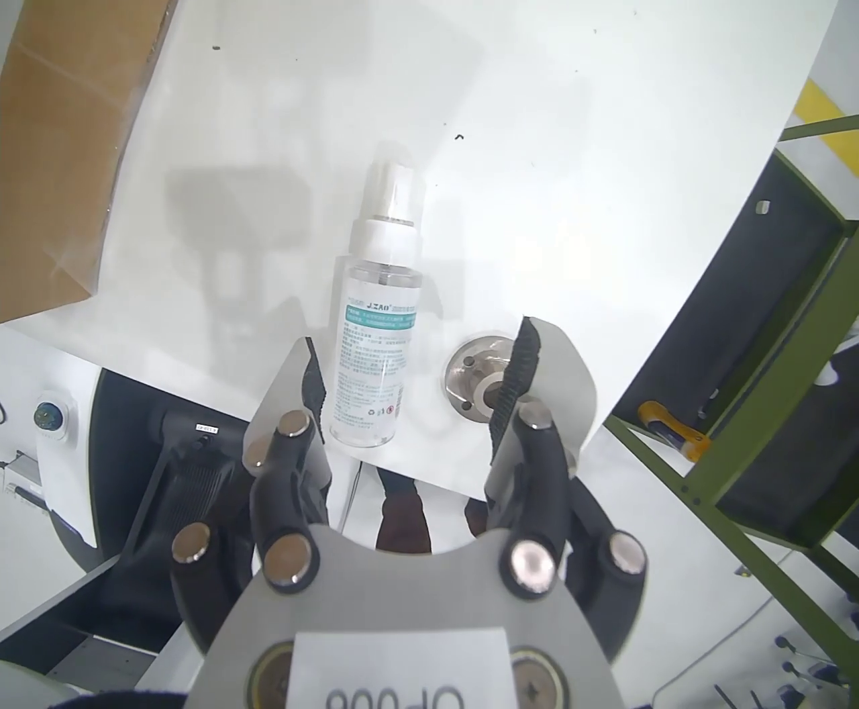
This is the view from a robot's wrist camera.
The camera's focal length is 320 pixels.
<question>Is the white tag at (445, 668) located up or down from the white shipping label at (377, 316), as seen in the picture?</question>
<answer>down</answer>
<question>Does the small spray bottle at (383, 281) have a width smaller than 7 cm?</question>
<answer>yes</answer>
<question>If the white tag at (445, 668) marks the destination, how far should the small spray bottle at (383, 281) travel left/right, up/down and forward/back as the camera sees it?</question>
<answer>right: 2.0 cm, down: 7.7 cm, back: 11.2 cm</answer>
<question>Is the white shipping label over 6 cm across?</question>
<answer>no</answer>
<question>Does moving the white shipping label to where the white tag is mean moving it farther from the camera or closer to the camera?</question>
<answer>closer</answer>
